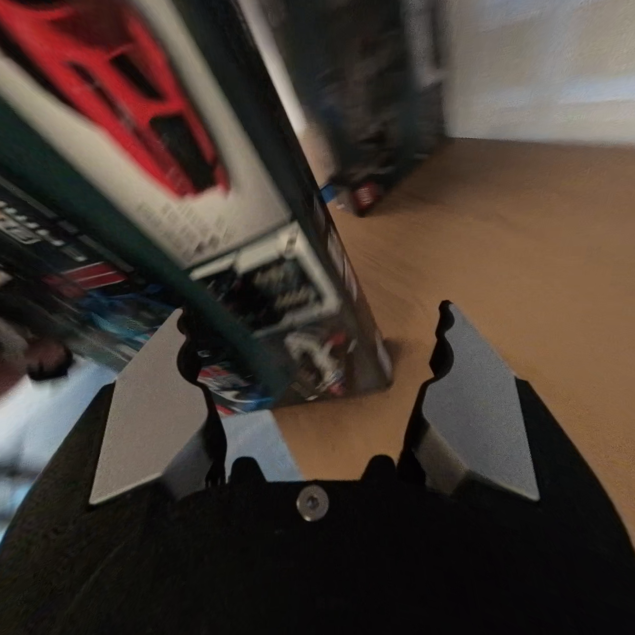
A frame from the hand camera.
Looking at this photo, is the spot at pixel (x=392, y=223) or the spot at pixel (x=179, y=275) farther from where the picture was taken?
Answer:
the spot at pixel (x=392, y=223)
Looking at this photo, is the spot at pixel (x=371, y=116) or the spot at pixel (x=289, y=368) farther from where the picture was taken?
Answer:
the spot at pixel (x=371, y=116)
Looking at this photo, is the spot at pixel (x=181, y=191) or the spot at pixel (x=498, y=55) farther from where the picture was taken?
Answer:
the spot at pixel (x=498, y=55)
How far does the camera sit from the spot at pixel (x=325, y=92)?
Answer:
15.3 inches
